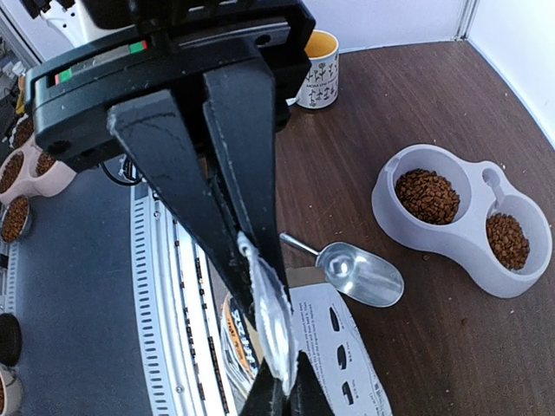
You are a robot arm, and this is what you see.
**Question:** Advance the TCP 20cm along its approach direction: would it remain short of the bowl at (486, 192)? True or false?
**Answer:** true

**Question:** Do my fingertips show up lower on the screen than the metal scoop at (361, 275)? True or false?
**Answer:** true

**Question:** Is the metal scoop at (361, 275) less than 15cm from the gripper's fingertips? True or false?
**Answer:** false

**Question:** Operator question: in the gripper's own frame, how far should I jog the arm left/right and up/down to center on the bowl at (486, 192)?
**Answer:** right: 29.0cm; down: 3.6cm

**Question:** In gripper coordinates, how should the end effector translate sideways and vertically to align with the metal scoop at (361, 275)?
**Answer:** right: 9.3cm; down: 12.5cm

